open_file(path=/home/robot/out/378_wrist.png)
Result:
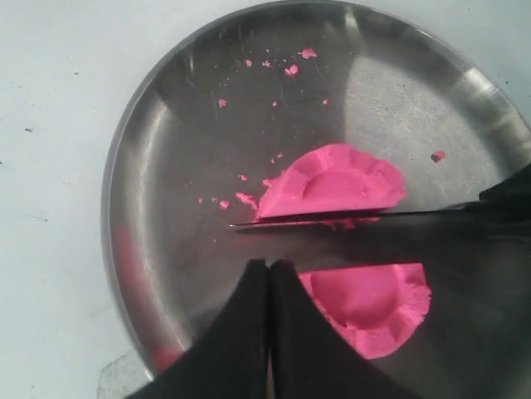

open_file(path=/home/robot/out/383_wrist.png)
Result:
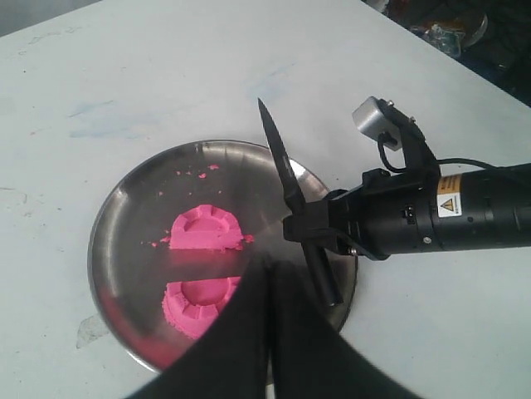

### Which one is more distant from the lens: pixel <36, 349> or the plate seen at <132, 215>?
plate seen at <132, 215>

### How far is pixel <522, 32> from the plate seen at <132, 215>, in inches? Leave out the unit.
100.2

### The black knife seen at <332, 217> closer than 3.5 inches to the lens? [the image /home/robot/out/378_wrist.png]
No

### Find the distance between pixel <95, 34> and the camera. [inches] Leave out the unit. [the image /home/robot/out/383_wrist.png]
22.8

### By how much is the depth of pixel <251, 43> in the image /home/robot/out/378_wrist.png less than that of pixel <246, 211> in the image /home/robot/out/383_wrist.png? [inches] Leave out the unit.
7.9

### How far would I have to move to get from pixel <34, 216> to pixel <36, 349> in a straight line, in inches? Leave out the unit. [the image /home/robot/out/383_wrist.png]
5.1

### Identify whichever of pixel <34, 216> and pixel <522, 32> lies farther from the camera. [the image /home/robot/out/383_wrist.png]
pixel <522, 32>

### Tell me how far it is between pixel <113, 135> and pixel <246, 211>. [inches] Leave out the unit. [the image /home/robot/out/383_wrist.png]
7.2

